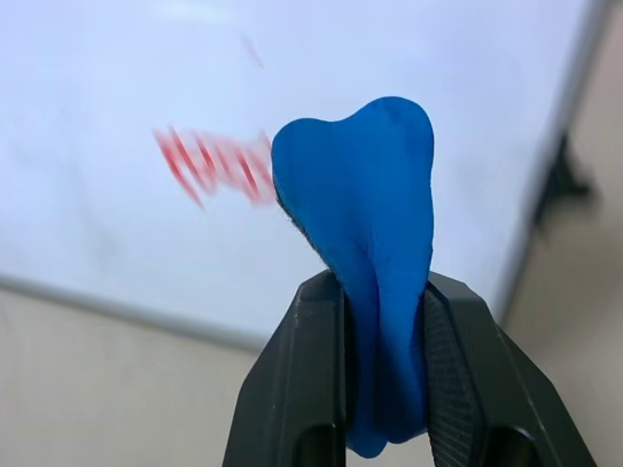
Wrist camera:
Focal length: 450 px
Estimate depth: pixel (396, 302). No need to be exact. Approx. 3 inches
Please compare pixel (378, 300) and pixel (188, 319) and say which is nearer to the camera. Pixel (378, 300)
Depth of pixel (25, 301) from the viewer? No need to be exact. Approx. 10 inches
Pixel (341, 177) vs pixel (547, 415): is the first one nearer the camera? No
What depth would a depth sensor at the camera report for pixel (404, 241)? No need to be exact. Approx. 3 inches
